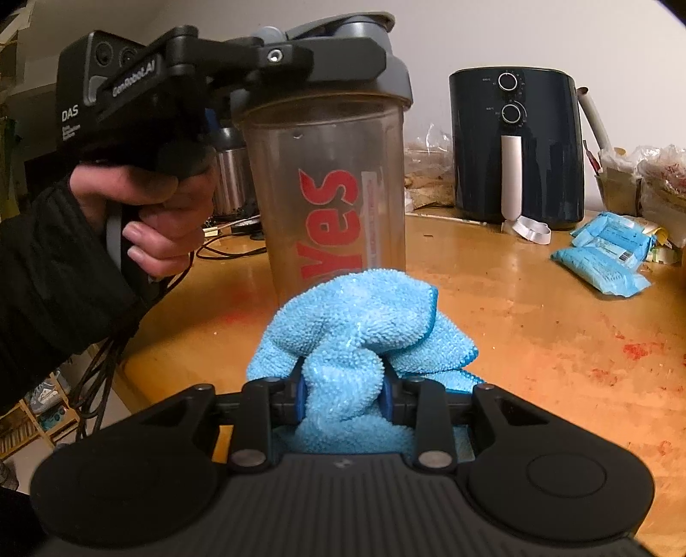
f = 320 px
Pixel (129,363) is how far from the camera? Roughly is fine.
223 millimeters or so.
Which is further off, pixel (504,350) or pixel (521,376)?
The more distant is pixel (504,350).
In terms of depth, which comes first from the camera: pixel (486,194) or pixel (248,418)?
That's pixel (248,418).
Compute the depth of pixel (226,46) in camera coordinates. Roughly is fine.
Its depth is about 78 millimeters.
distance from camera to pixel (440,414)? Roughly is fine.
Looks like 73 millimeters.
